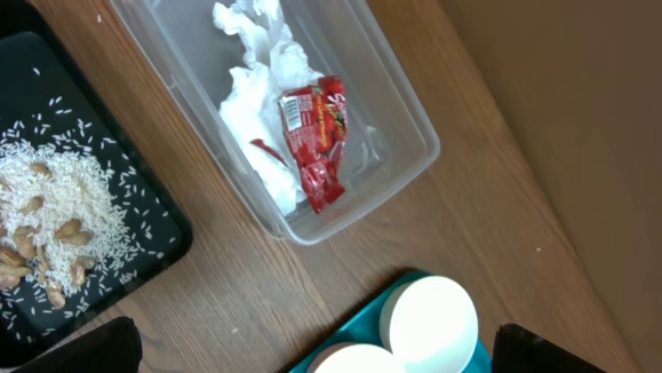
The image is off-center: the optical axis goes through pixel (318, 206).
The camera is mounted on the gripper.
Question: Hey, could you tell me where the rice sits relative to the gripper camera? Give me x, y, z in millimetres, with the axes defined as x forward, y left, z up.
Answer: 332, 227, -4

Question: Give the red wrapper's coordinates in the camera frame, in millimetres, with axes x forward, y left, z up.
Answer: 393, 2, 75

